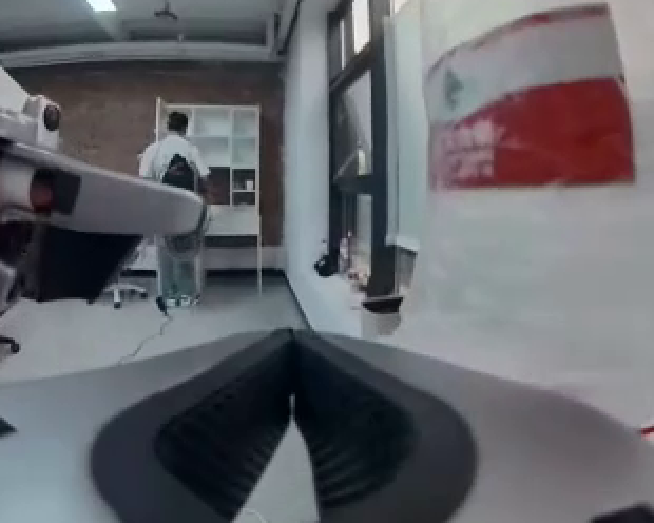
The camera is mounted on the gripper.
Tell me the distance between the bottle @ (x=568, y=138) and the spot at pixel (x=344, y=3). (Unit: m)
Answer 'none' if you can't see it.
2.75 meters

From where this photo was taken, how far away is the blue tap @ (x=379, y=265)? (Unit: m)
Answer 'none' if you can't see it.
none

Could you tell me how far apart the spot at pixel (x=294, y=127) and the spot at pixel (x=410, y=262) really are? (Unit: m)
1.79 meters

